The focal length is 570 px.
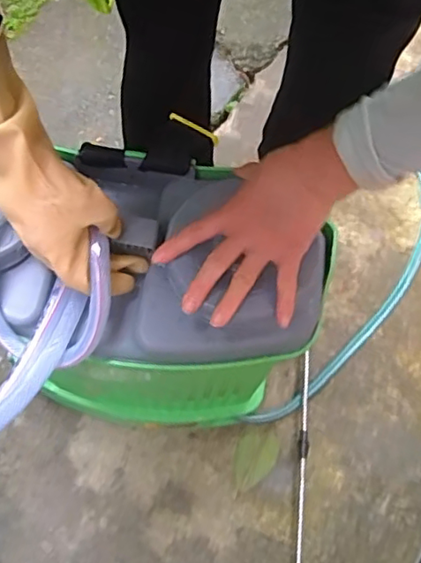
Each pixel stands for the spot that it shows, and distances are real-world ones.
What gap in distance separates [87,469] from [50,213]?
612 millimetres

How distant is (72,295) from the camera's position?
0.52 metres

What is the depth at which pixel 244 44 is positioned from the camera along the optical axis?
4.271 ft

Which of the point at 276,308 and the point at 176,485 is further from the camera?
the point at 176,485

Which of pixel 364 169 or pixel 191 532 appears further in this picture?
pixel 191 532

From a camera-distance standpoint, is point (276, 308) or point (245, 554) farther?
point (245, 554)

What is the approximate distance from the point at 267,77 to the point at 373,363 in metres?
0.65

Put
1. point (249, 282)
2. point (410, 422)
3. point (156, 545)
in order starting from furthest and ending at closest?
point (410, 422), point (156, 545), point (249, 282)

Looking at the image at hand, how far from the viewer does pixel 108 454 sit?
94.5 cm

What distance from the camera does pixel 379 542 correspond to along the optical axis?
0.95 metres

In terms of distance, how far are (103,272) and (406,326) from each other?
74.2 cm

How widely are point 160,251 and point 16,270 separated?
0.460ft

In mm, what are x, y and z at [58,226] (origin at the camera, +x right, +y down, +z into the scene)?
(-122, -44, 446)

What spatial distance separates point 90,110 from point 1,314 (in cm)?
79.8

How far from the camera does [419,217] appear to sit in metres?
1.14

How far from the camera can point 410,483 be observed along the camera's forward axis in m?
0.98

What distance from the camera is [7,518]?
88.6 cm

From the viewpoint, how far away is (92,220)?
1.496 feet

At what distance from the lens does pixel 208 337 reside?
51.7cm

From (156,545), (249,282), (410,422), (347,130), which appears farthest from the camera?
(410,422)

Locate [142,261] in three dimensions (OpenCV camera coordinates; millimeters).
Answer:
(-64, -19, 529)

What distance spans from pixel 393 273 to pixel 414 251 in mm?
61

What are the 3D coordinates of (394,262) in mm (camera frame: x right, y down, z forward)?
(332, -39, 1104)
